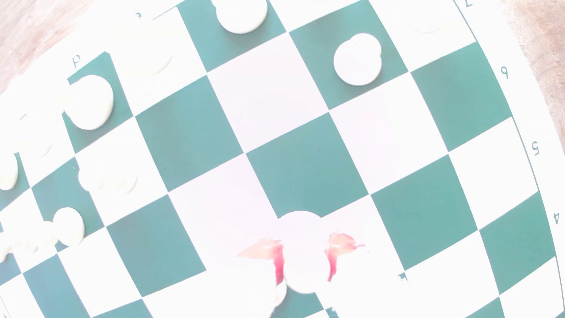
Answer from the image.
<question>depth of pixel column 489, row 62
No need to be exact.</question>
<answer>16 cm from the camera.</answer>
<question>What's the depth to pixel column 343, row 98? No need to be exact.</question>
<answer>The depth is 17 cm.</answer>
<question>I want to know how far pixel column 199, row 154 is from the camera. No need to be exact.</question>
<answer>Approximately 17 cm.</answer>
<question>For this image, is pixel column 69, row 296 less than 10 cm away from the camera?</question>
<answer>no</answer>
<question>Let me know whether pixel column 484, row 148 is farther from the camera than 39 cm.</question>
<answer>no</answer>
